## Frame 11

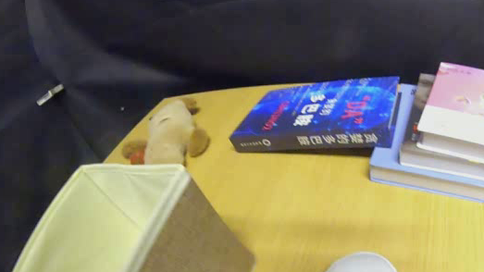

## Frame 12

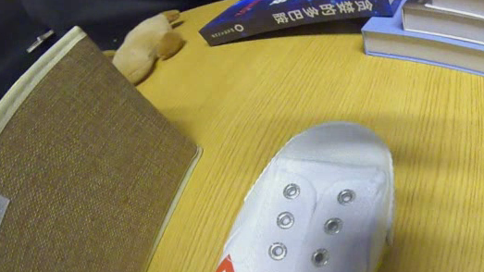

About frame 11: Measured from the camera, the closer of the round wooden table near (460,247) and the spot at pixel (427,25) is the round wooden table near (460,247).
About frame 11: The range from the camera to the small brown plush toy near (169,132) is 59.5cm.
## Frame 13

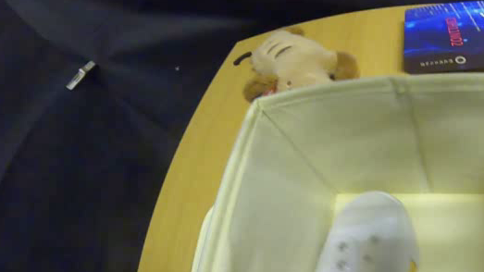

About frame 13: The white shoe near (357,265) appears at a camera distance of 22.1cm.
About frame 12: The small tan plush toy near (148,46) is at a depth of 49.6cm.
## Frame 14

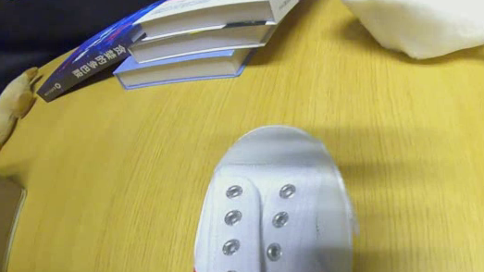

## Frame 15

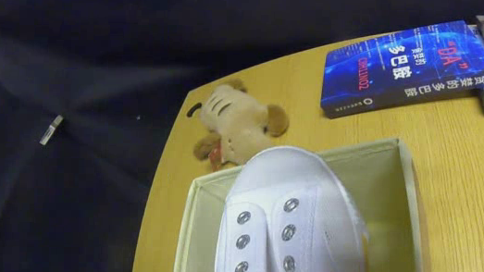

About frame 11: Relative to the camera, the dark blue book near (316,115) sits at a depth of 46.4cm.
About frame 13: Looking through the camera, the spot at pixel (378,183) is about 25.5cm away.
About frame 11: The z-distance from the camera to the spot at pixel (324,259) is 30.3cm.
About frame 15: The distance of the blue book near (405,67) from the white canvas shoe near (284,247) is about 39.0cm.
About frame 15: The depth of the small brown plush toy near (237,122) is 51.3cm.
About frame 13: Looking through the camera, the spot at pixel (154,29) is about 83.1cm away.
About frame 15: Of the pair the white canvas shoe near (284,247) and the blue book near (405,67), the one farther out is the blue book.
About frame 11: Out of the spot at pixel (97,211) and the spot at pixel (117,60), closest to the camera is the spot at pixel (97,211).
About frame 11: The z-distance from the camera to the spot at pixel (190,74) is 92.1cm.
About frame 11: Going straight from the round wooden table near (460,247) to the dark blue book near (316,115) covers 30.2cm.
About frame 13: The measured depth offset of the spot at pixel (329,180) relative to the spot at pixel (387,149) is 6.9cm.
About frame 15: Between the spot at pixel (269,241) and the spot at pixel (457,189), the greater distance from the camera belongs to the spot at pixel (457,189).
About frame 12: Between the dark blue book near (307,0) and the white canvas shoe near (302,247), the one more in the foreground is the white canvas shoe.
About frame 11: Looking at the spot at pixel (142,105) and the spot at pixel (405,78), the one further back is the spot at pixel (142,105).
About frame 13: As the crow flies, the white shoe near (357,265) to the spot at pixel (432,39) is 34.7cm.
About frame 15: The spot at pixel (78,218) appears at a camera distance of 82.6cm.
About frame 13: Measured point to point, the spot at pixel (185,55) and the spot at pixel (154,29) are 14.6cm apart.
